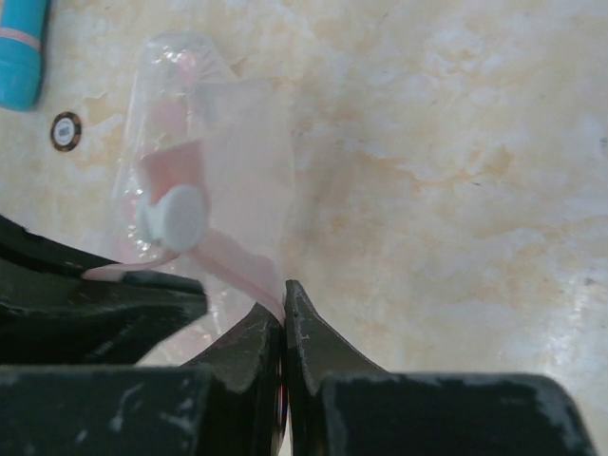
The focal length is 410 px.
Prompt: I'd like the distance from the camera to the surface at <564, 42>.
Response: 25.5 cm

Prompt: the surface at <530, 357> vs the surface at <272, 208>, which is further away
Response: the surface at <272, 208>

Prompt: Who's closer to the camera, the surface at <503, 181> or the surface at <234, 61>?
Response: the surface at <503, 181>

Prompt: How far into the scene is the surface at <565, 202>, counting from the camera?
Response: 25.1 cm

